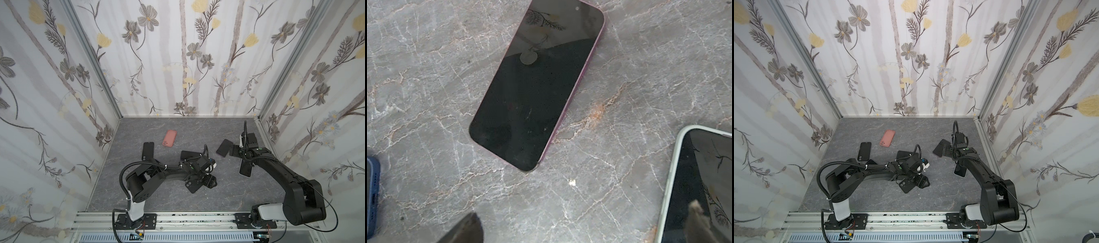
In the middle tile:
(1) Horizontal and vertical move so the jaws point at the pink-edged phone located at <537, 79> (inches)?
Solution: Left by 1.4 inches and up by 0.3 inches.
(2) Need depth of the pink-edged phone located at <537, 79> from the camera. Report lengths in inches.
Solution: Roughly 8.0 inches.
